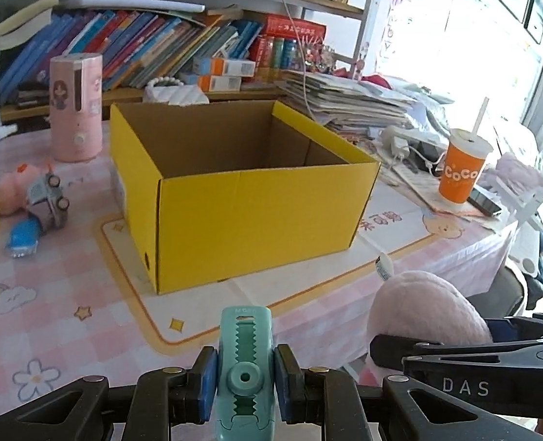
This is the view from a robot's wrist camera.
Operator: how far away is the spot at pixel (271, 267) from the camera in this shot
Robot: 37.8 centimetres
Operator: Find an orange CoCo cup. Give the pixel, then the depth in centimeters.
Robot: (462, 169), 59.0 centimetres
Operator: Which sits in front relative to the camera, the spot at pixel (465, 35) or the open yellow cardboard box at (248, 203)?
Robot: the open yellow cardboard box at (248, 203)
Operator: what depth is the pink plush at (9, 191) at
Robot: 35.2 centimetres
